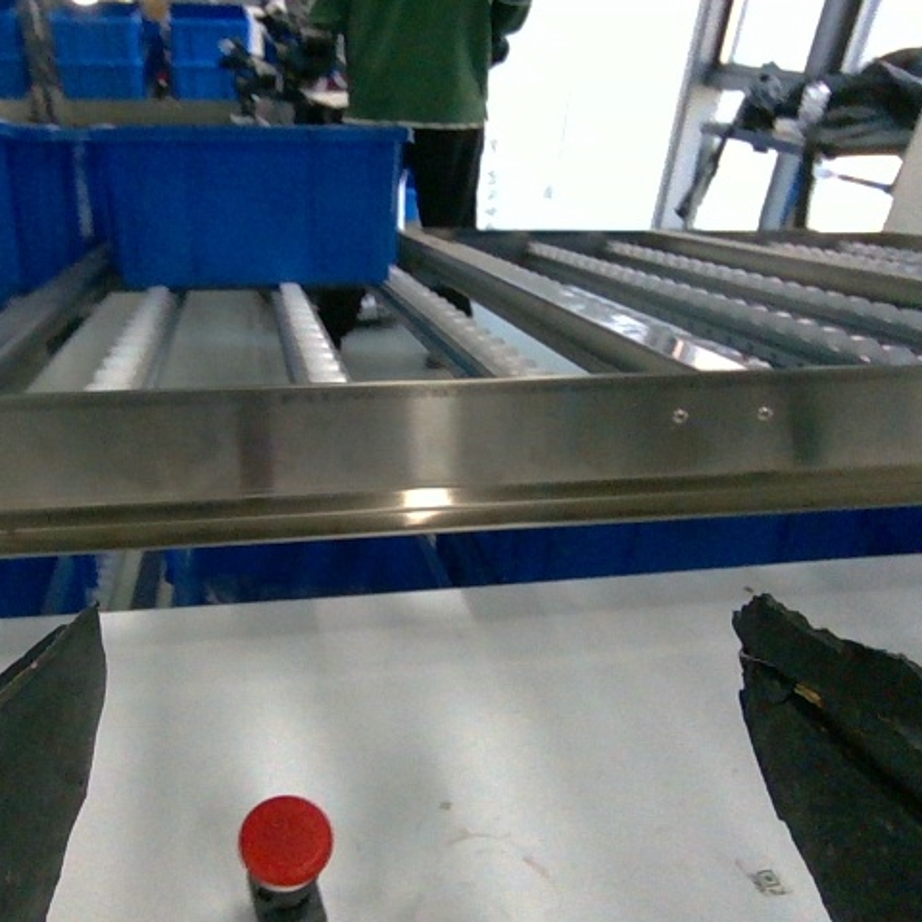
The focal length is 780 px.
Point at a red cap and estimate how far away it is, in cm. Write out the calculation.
Position in the image: (285, 830)
Edges: (239, 842), (331, 842)
Apparent size = 331 - 239 = 92 px
Physical size ≈ 3.6 cm
Distance = focal length × physical size / apparent size = 780 × 3.6 / 92 = 30.5 cm
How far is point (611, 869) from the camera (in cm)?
37.3
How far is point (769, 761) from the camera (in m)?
0.095
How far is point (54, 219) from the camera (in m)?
0.848
